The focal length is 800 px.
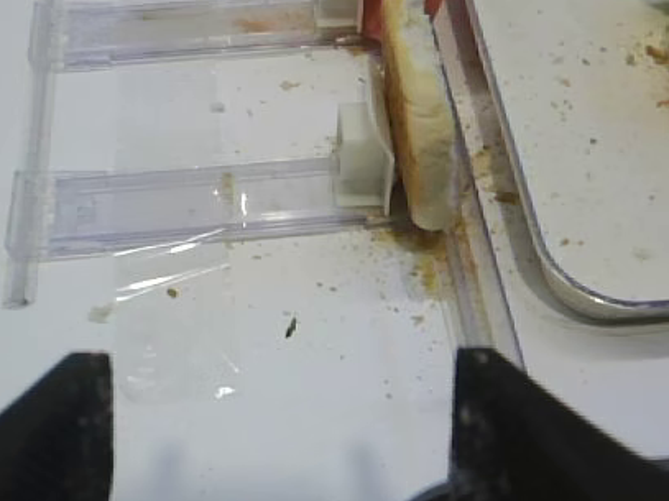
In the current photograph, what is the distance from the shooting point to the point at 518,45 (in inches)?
15.64

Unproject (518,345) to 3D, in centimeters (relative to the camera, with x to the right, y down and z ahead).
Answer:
(7.1, 3.7, 31.9)

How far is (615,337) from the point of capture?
32.6 centimetres

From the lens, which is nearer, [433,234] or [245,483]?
[245,483]

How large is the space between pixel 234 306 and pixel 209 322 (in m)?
0.012

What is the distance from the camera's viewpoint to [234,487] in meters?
0.291

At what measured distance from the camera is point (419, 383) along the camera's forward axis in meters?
0.317

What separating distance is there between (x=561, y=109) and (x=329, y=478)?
0.198m

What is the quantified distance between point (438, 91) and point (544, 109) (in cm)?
9.7

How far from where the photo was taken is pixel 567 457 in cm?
8.8

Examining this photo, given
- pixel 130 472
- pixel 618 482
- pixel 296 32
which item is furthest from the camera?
pixel 296 32

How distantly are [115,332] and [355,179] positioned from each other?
0.379 feet

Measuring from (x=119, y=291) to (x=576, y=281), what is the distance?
18.2 cm

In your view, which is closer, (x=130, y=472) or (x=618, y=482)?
(x=618, y=482)

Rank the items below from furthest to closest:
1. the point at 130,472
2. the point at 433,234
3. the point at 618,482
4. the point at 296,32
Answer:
the point at 296,32 > the point at 433,234 > the point at 130,472 > the point at 618,482

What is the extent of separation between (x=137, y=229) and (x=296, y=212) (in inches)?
2.77

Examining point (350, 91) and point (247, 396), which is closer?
point (247, 396)

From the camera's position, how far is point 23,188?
1.165ft

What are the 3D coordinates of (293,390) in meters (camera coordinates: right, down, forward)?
(-0.016, 0.054, 0.312)

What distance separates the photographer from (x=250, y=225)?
35.1 centimetres

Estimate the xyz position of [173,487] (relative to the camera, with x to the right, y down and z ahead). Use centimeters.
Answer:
(-5.8, 8.5, 29.0)

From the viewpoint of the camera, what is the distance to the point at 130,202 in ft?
1.159

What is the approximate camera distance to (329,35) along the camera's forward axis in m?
0.411
